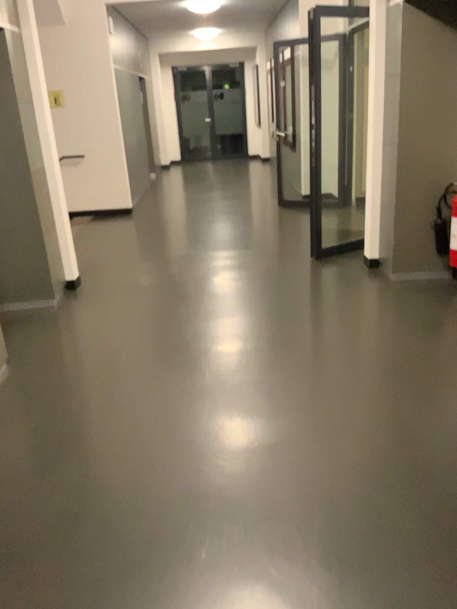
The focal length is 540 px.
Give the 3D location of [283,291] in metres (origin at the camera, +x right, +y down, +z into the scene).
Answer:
(0.44, -0.11, 4.33)

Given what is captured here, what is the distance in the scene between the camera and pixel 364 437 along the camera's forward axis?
8.13 ft

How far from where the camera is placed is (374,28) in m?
4.14

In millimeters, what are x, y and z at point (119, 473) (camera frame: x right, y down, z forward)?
(-473, 730, 2374)

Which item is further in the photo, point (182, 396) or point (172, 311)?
point (172, 311)

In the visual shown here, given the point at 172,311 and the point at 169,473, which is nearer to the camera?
the point at 169,473

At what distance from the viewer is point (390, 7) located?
12.4ft

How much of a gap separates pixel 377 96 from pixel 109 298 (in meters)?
2.66

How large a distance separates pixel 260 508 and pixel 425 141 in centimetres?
316

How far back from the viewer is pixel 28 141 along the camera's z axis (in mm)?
4122

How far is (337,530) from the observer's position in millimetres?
1976

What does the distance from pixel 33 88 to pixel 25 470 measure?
302 cm

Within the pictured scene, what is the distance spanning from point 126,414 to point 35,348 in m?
1.17

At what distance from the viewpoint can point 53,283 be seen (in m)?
4.43

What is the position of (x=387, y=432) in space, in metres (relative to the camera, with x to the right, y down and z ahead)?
(0.73, 0.59, 2.50)

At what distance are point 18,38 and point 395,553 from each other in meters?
4.11

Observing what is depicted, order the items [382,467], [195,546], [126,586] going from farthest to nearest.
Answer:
[382,467] > [195,546] > [126,586]

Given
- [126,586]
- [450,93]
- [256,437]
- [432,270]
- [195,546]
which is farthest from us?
[432,270]

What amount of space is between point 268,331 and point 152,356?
2.61 feet

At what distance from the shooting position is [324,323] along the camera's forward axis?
369 cm

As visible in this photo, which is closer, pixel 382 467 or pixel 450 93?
pixel 382 467

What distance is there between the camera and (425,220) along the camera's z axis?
4329mm

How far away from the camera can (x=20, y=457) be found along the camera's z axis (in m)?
2.52
